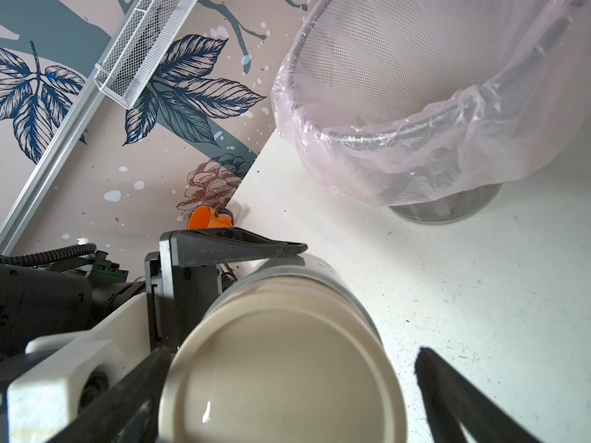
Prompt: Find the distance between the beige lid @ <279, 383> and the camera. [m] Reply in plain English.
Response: Looking through the camera, the beige lid @ <279, 383> is about 0.084m away.

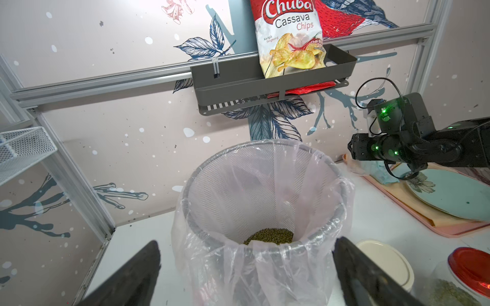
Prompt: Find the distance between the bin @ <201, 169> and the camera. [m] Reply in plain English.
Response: Looking through the camera, the bin @ <201, 169> is about 0.307m away.

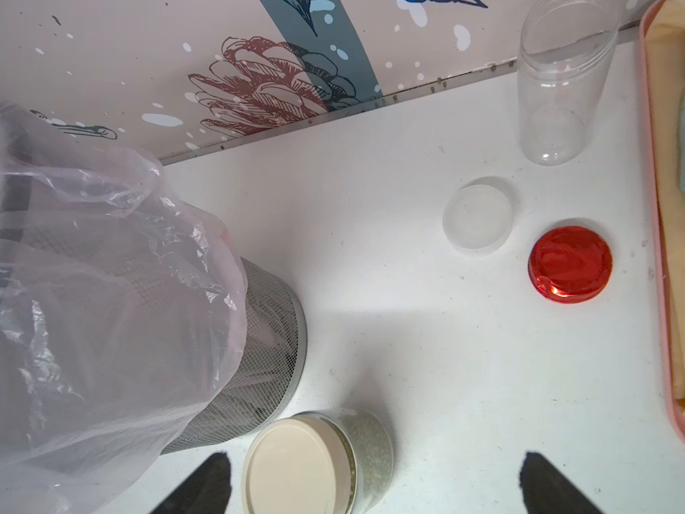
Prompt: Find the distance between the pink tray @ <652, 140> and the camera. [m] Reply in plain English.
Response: Looking through the camera, the pink tray is about 0.291m away.

